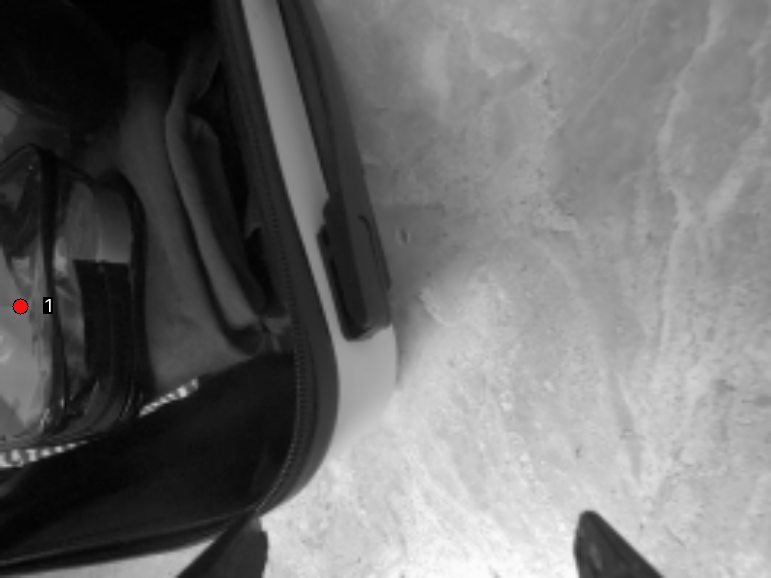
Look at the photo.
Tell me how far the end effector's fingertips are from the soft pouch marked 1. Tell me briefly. Straight-line range from the fingertips to the soft pouch marked 1: 23.6 centimetres.
